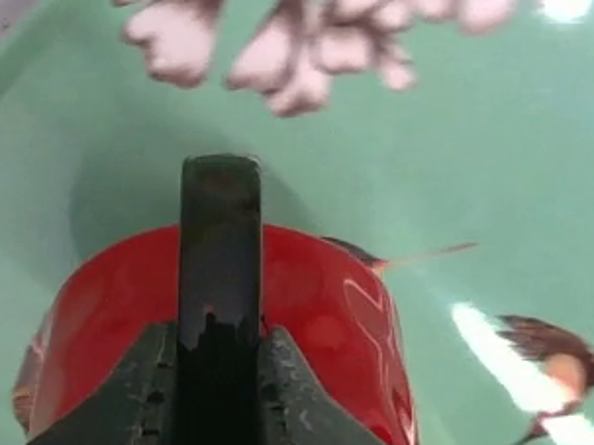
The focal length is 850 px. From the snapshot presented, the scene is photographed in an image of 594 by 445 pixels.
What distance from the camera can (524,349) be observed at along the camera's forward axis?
0.909 feet

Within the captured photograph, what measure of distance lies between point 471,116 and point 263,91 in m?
0.057

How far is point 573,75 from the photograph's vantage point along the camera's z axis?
229 mm

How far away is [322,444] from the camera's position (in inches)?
3.58

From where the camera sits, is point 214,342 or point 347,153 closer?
point 214,342

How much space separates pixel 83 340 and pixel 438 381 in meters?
0.153

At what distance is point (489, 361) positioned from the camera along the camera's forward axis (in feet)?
0.910

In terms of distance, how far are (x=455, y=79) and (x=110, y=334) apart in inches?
4.62

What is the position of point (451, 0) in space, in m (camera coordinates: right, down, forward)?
(0.038, -0.054, 0.212)

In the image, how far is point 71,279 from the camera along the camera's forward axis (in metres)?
0.168

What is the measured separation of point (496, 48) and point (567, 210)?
0.058 meters

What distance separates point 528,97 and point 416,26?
38mm

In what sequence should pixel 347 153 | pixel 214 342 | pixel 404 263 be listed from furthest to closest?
pixel 404 263, pixel 347 153, pixel 214 342

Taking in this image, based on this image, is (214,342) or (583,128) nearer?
(214,342)

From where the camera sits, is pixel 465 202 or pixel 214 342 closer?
pixel 214 342

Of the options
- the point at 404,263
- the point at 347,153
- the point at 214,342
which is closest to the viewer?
the point at 214,342

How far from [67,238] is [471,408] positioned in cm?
14.7

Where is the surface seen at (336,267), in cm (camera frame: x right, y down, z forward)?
(0.8, 1.0, 18.2)

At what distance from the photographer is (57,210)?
0.225 metres

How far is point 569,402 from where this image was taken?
293 mm

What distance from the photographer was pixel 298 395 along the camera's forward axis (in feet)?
0.350

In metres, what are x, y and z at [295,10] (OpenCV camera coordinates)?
(-0.001, -0.052, 0.207)

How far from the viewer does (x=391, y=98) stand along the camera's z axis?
0.224 meters
